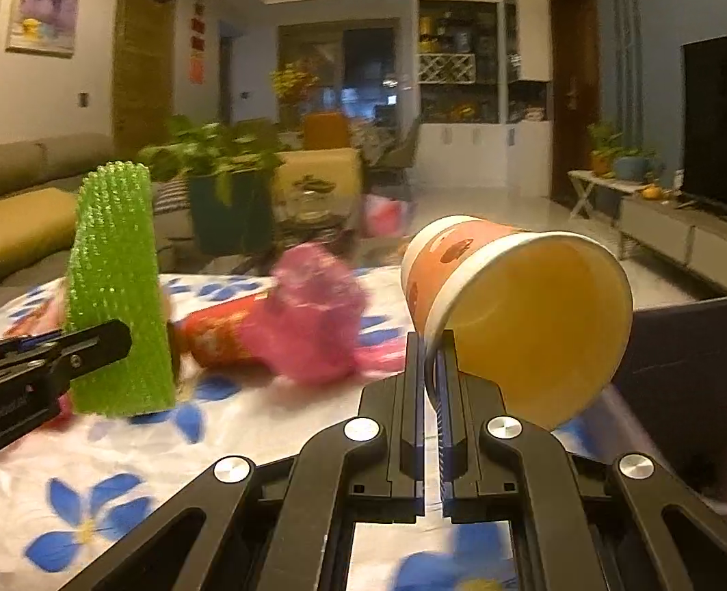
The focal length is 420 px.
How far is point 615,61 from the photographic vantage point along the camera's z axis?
2.375 metres

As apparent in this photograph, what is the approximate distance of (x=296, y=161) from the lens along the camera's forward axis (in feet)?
7.187

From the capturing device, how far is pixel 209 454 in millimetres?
269

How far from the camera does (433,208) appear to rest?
3717 mm

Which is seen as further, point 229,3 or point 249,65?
point 249,65

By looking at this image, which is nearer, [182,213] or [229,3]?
[182,213]

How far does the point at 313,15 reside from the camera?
4.276 m

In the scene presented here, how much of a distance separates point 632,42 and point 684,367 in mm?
2937

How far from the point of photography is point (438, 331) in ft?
0.382

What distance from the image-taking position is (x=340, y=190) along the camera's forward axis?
85.82 inches

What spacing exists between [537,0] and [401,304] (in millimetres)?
4614

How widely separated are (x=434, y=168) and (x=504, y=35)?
183.4 centimetres

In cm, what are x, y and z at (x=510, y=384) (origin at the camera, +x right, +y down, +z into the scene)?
(5.2, 3.3, 14.5)

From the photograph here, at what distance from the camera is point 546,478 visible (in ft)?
0.215

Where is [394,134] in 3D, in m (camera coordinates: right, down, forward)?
(0.332, -1.884, 4.723)

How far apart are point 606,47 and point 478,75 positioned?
81.99 inches

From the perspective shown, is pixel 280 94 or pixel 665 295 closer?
pixel 665 295

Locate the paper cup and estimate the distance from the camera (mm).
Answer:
(513,317), 152 mm
